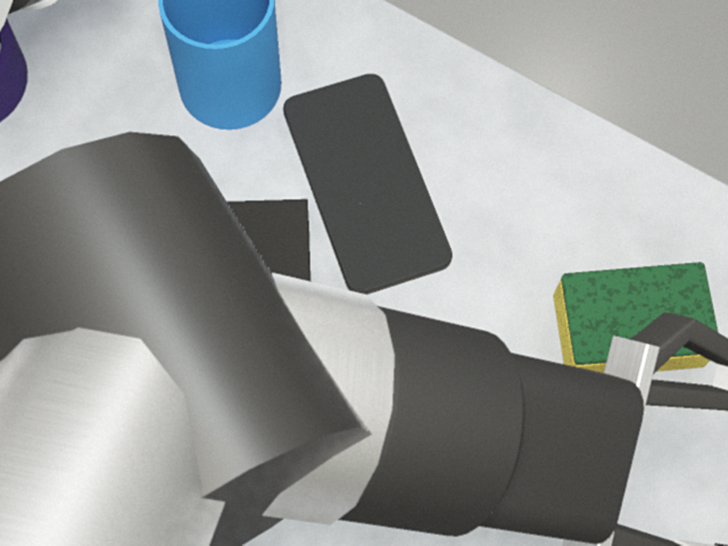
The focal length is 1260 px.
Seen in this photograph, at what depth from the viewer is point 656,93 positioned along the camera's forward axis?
1661 millimetres

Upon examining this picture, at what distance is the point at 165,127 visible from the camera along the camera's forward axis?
36.11 inches

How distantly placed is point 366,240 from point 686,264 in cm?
21.7

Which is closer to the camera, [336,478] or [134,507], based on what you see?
[134,507]

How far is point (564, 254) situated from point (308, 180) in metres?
0.19

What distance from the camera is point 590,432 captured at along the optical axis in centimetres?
45.4

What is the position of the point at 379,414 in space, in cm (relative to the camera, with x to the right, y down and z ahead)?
(0.5, 4.4, 39.6)

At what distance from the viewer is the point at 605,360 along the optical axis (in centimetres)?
82.0

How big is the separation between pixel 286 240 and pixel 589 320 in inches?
8.10

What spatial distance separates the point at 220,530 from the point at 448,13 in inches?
54.48

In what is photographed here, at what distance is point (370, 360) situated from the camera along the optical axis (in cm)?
39.9

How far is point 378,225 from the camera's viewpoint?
0.88m

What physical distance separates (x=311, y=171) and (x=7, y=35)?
0.23m

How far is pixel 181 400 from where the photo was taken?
34.7 cm

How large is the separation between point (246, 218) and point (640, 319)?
26.7cm

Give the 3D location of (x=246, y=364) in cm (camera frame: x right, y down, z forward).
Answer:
(-3.3, 2.6, 35.9)

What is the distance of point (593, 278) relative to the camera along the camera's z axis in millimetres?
839

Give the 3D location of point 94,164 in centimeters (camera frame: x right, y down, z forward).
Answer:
(-8.0, -3.2, 37.6)

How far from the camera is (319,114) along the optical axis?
0.91 m
